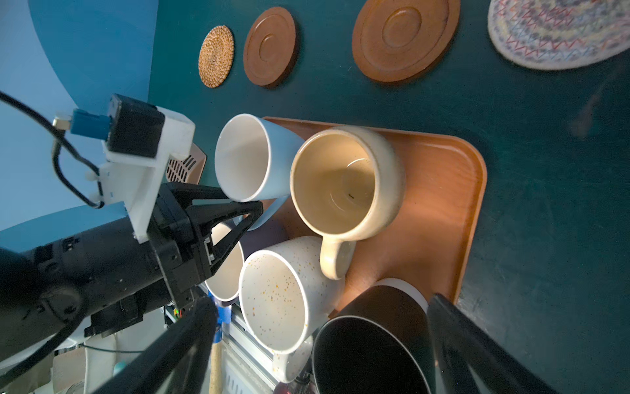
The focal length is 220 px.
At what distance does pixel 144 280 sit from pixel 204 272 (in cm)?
4.4

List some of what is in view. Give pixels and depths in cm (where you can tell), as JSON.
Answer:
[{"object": "light blue ceramic mug", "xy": [252, 156], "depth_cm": 25.9}, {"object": "orange-brown wooden tray", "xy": [443, 205], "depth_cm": 21.8}, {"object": "tan-yellow glazed mug", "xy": [344, 180]}]

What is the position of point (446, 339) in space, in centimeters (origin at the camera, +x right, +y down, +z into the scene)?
(4.8, 5.5, 8.2)

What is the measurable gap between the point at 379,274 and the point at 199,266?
184 mm

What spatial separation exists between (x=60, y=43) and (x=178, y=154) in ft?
1.988

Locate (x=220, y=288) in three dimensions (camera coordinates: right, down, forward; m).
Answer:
(-0.119, 0.124, 0.277)

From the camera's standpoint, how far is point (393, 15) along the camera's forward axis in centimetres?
24.4

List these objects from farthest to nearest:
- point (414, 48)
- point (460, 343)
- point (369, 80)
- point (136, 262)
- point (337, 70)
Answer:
point (337, 70), point (369, 80), point (414, 48), point (136, 262), point (460, 343)

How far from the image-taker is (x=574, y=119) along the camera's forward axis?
17.4 centimetres

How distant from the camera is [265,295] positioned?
0.833ft

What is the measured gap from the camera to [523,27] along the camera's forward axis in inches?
7.34

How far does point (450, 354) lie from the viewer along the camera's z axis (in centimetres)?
8.2

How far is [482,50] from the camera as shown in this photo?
206 millimetres

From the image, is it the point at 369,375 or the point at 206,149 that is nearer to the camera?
the point at 369,375

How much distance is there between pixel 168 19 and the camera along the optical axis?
1.762ft

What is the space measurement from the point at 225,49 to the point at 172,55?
215 mm

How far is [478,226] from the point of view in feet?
0.672

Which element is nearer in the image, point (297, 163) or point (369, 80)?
point (297, 163)
